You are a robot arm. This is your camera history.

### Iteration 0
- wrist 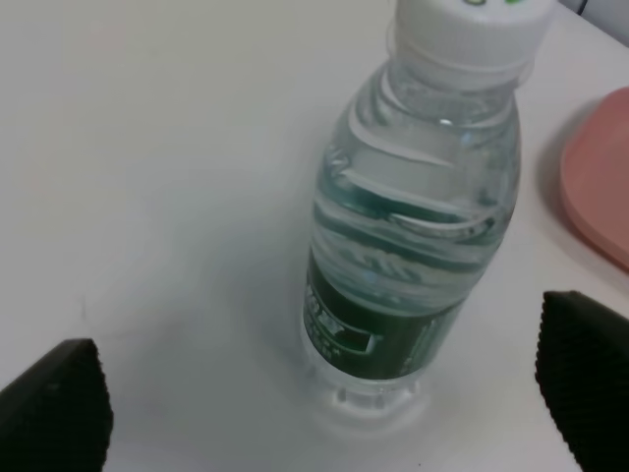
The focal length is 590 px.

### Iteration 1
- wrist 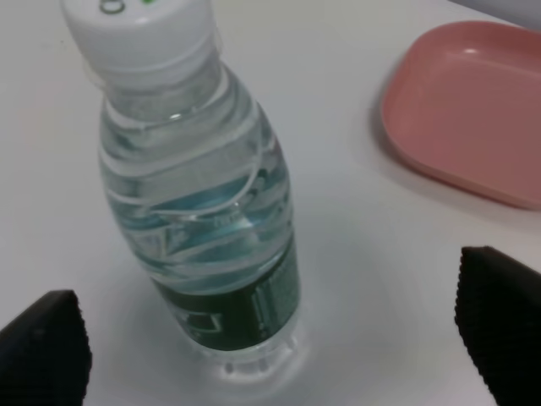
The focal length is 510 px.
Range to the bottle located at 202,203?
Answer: Roughly 14.7 centimetres
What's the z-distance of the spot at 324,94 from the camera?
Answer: Roughly 35.5 centimetres

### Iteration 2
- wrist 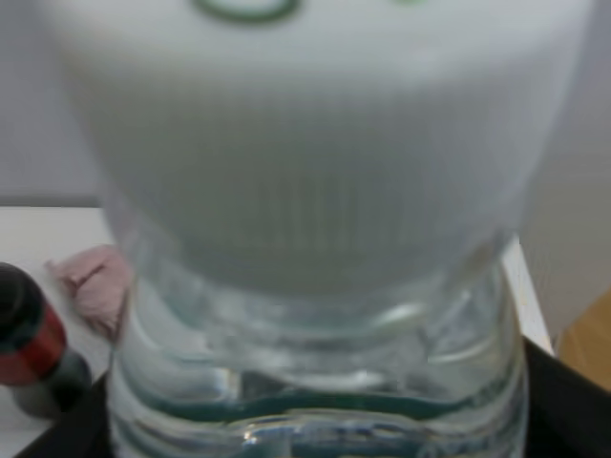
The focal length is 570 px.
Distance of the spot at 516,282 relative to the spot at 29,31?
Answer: Roughly 53.2 centimetres
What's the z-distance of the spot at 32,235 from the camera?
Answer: Roughly 60.7 centimetres
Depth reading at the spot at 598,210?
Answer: Roughly 69.2 centimetres

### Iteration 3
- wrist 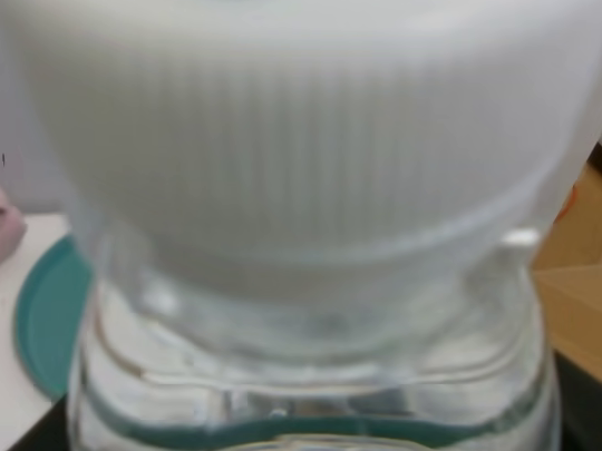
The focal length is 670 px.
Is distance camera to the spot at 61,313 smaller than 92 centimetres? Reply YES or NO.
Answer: YES
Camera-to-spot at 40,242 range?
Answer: Roughly 59.5 centimetres
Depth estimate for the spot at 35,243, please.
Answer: Roughly 59.4 centimetres

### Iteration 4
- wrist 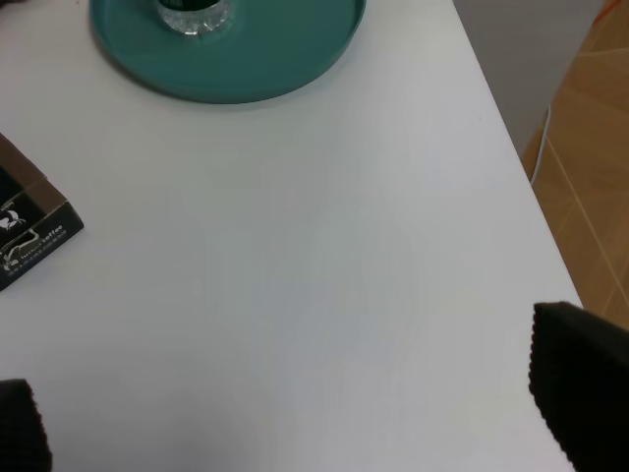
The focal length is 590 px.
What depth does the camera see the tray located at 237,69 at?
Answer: Roughly 40.7 centimetres
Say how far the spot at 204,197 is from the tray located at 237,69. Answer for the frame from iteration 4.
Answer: Roughly 10.4 centimetres
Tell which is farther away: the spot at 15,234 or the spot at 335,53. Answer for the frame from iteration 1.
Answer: The spot at 335,53
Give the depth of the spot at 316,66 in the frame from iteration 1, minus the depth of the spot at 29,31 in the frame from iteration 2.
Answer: -6.4 centimetres
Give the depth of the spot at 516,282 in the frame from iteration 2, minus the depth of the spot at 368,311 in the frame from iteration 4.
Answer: 32.4 centimetres
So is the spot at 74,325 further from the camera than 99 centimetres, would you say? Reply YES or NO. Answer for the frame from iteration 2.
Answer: NO
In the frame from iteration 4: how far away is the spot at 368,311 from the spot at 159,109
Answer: Roughly 19.4 centimetres
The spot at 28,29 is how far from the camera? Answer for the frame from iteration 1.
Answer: Roughly 41.9 centimetres
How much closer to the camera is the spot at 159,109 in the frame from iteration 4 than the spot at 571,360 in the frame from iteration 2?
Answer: 102.1 centimetres
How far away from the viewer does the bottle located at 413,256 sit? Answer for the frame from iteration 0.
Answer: Roughly 16.7 centimetres
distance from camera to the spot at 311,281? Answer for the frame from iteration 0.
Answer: Roughly 20.9 centimetres
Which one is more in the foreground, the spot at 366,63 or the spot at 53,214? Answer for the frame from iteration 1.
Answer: The spot at 53,214
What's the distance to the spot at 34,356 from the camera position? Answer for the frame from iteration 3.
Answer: Roughly 50.6 centimetres
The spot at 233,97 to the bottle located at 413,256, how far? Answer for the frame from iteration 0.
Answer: Roughly 22.1 centimetres
